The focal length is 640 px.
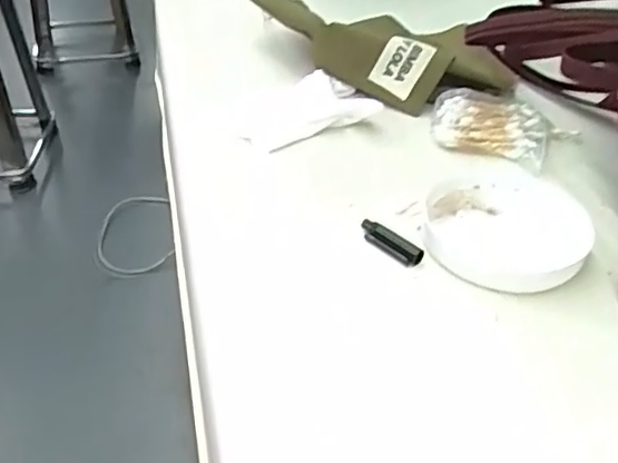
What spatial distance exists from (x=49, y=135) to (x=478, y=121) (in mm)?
1614

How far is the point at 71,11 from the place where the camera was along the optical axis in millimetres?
2327

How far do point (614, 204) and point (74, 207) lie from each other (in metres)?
1.554

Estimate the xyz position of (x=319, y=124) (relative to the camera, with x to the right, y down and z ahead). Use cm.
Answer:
(0.9, -9.2, 55.0)

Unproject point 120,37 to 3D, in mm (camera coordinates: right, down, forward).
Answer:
(-652, -673, 2237)

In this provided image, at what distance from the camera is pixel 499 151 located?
20.75 inches

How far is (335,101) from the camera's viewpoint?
55.3 cm

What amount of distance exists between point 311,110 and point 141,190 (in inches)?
48.01

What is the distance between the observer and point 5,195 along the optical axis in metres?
1.715

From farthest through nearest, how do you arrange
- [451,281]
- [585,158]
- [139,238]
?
[139,238]
[585,158]
[451,281]

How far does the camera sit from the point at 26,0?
2.546m

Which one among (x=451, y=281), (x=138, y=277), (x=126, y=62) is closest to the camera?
(x=451, y=281)

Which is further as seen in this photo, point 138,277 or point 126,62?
point 126,62

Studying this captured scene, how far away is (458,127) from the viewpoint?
0.542 metres

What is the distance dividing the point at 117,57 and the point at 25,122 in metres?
0.468

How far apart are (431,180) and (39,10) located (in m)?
2.445

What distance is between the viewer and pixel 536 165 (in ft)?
1.677

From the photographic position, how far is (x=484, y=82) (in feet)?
1.987

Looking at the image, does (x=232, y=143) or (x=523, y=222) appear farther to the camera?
(x=232, y=143)

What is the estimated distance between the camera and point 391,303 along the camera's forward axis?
1.438ft

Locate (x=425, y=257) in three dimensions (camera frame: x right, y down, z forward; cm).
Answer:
(7.8, 1.7, 43.0)

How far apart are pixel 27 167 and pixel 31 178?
50mm

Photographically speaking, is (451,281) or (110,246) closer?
(451,281)
